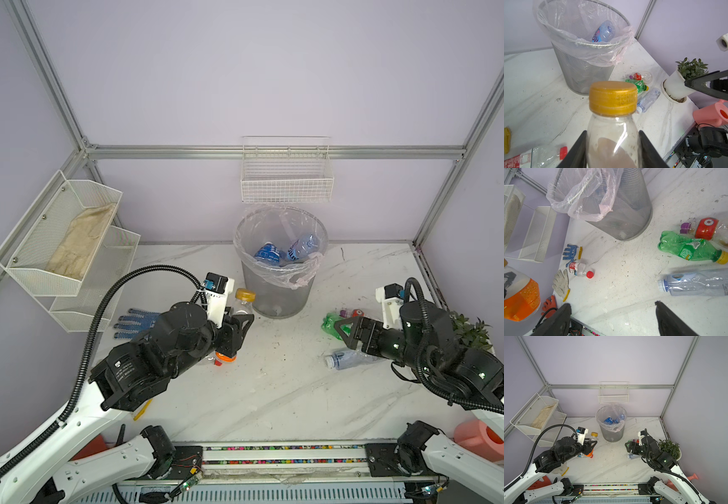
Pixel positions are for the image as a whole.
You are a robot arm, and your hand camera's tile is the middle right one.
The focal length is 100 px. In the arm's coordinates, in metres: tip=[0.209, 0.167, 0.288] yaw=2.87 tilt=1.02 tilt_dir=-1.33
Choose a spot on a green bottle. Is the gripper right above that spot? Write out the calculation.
Green bottle: at (685, 247)
Spot straight below the gripper: (667, 296)
Offset right in the image ≈ 0.075 m
Offset up in the image ≈ 0.123 m
Image right, in the arm's axes = (cos(yaw), sin(yaw)) = (cos(2.87), sin(2.87)) = (-0.963, 0.268)
Image up, in the arm's axes = (-sin(yaw), cos(yaw)) = (-0.268, -0.963)
Move = offset right × image right + offset up × image up = 0.075 × (-0.963, 0.268) + 0.123 × (-0.268, -0.963) = (-0.105, -0.098) m
New position = tip + move = (0.209, 0.167) + (-0.105, -0.098) = (0.104, 0.069) m
Length of the move = √((-0.105)² + (-0.098)²) = 0.144 m
Lined up (within 0.02 m)? 0.144 ≥ 0.02, so no
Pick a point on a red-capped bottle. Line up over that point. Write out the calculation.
Red-capped bottle: at (580, 269)
Spot straight below the gripper: (667, 296)
Offset right in the image ≈ -0.370 m
Offset up in the image ≈ 0.115 m
Image right, in the arm's axes = (cos(yaw), sin(yaw)) = (cos(2.87), sin(2.87)) = (-0.963, 0.268)
Image up, in the arm's axes = (-sin(yaw), cos(yaw)) = (-0.268, -0.963)
Move = offset right × image right + offset up × image up = -0.370 × (-0.963, 0.268) + 0.115 × (-0.268, -0.963) = (0.325, -0.210) m
New position = tip + move = (0.209, 0.167) + (0.325, -0.210) = (0.534, -0.043) m
Length of the move = √(0.325² + (-0.210)²) = 0.387 m
Already lined up (within 0.02 m)? 0.387 ≥ 0.02, so no
